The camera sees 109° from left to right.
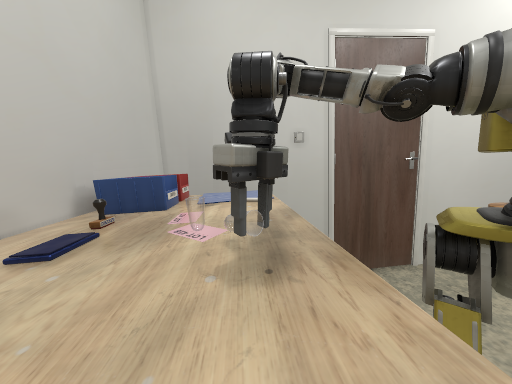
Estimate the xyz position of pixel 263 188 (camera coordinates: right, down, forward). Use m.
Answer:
(0.012, -0.006, 0.294)

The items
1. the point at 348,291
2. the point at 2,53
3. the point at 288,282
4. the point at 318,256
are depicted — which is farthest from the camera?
the point at 2,53

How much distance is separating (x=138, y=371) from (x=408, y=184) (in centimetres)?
212.7

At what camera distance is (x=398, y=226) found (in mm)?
1705

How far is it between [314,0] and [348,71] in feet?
5.119

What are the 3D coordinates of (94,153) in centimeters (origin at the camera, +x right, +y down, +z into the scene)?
(-66.8, -15.9, 75.7)

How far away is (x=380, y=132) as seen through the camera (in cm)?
157.0

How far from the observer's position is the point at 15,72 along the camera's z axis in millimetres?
499

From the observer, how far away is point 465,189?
5.642ft

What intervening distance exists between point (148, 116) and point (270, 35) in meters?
1.086

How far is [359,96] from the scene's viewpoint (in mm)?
405

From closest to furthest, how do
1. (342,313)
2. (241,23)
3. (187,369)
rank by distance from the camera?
(187,369), (342,313), (241,23)

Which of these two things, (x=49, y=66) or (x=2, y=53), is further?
(x=49, y=66)

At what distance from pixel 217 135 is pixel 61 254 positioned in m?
1.247

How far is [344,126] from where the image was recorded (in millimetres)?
1533

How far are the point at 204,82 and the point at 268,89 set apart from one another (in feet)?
4.629

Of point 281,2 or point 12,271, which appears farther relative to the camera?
point 281,2

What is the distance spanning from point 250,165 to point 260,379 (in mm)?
200

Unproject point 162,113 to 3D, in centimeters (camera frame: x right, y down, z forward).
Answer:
(-70.8, -59.4, 138.5)

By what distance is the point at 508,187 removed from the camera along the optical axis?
5.780 feet

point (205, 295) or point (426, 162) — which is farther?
point (426, 162)

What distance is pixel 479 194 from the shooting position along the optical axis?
5.713 feet

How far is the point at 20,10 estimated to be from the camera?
52.1 centimetres
